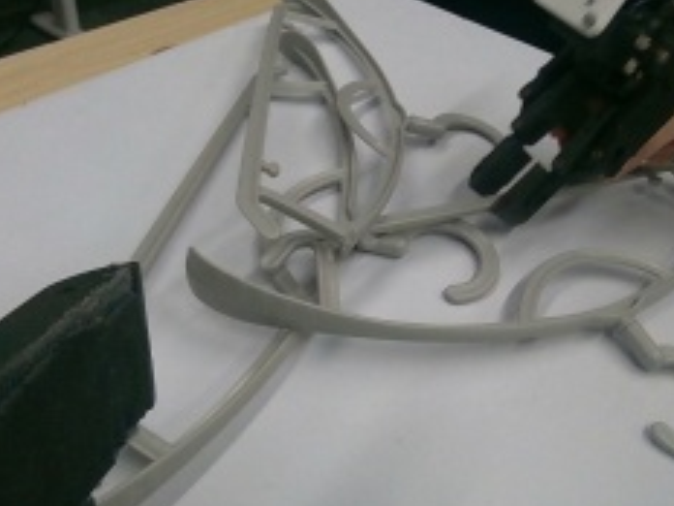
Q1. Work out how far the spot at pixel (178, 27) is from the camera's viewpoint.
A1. 586 mm

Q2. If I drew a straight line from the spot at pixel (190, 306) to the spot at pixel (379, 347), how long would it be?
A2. 97 mm

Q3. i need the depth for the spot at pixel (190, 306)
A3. 324 mm

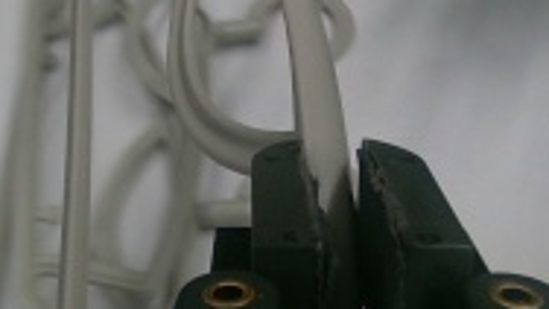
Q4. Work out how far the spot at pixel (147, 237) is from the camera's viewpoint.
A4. 318 mm

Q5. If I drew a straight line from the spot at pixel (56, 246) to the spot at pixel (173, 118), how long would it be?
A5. 91 mm

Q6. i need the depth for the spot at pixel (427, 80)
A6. 355 mm

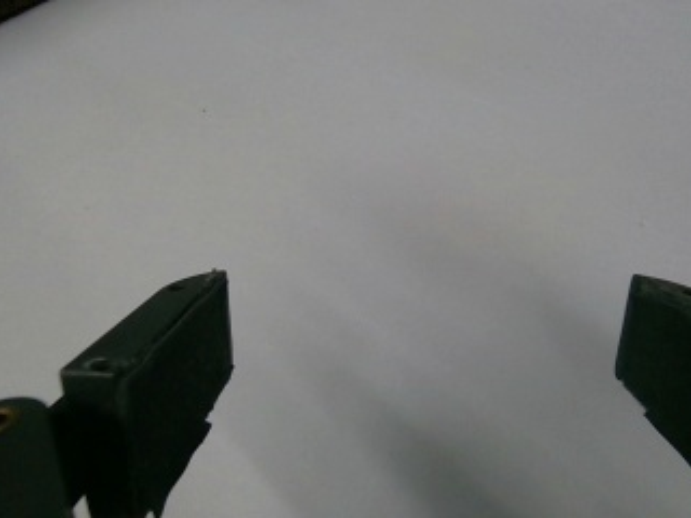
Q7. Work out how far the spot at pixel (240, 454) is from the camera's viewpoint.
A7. 140 mm

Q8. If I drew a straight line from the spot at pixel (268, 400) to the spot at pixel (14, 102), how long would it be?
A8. 237 mm

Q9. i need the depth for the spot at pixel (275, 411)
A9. 145 mm

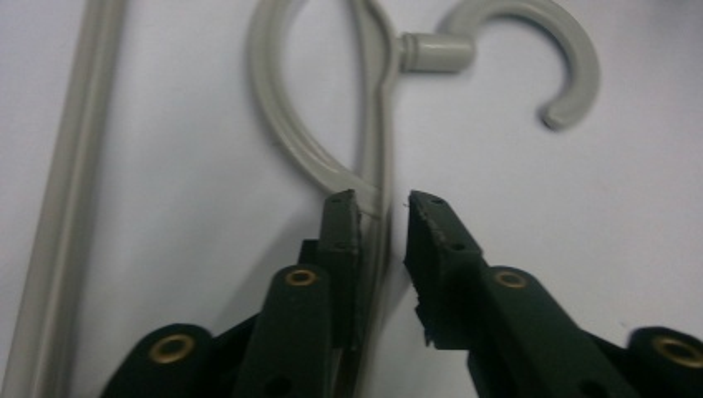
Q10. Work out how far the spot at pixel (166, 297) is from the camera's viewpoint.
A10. 87 mm

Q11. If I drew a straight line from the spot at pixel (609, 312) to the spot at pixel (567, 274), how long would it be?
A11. 17 mm

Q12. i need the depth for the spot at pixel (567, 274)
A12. 119 mm

